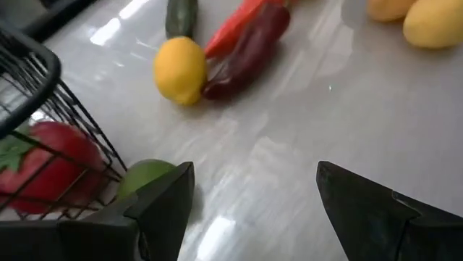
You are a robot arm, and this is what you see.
Input: How long is a straight line from the fingertips to the tomato at pixel <60, 136> (cm)? A rough figure will do.
Output: 15 cm.
Input: How should the jaws travel relative to themselves to get to the yellow lemon at pixel <181, 66> (cm)? A rough figure will do.
Output: 6 cm to the left, then 4 cm up, then 12 cm forward.
Input: Compute the up-down displacement of the red pepper at pixel <251, 56> from the gripper's pointing axis in the gripper's own frame. Report lengths in cm. A rough figure will do.
Output: 5 cm up.
